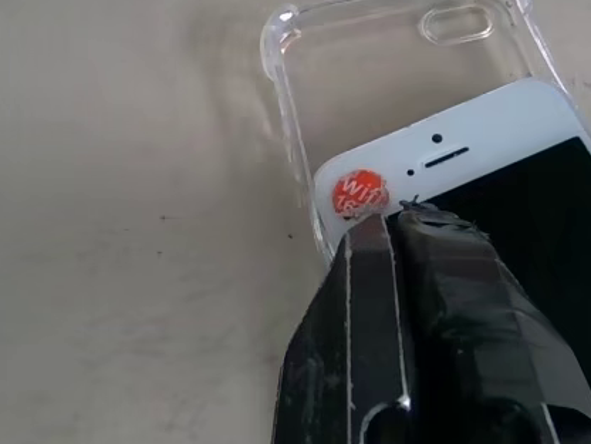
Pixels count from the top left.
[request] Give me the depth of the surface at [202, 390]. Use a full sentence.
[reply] The camera is separated from the surface at [202, 390] by 11.1 centimetres.
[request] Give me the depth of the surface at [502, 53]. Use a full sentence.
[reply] The camera is separated from the surface at [502, 53] by 12.6 centimetres.
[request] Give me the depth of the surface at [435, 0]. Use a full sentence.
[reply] The camera is separated from the surface at [435, 0] by 13.0 centimetres.
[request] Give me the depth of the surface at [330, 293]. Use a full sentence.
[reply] The camera is separated from the surface at [330, 293] by 7.0 centimetres.
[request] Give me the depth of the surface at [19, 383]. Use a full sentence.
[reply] The camera is separated from the surface at [19, 383] by 11.1 centimetres.
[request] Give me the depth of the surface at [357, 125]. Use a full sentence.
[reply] The camera is separated from the surface at [357, 125] by 12.5 centimetres.
